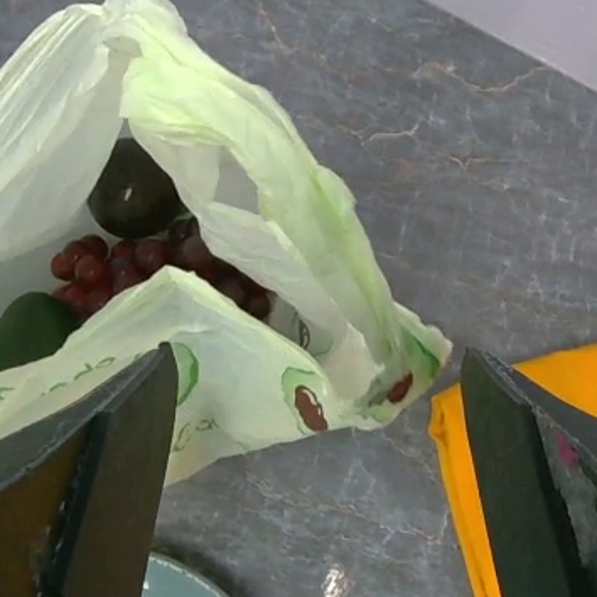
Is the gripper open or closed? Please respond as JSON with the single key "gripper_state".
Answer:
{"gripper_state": "open"}
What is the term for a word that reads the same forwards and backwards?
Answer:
Such a word is called a palindrome.
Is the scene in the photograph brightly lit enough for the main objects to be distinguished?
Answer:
Yes, it is adequately lit.
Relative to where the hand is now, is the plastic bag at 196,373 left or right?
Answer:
The lateral correction needed for the plastic bag at 196,373 is to the left.
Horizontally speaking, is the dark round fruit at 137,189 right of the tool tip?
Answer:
no
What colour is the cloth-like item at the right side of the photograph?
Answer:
Yellow-orange.
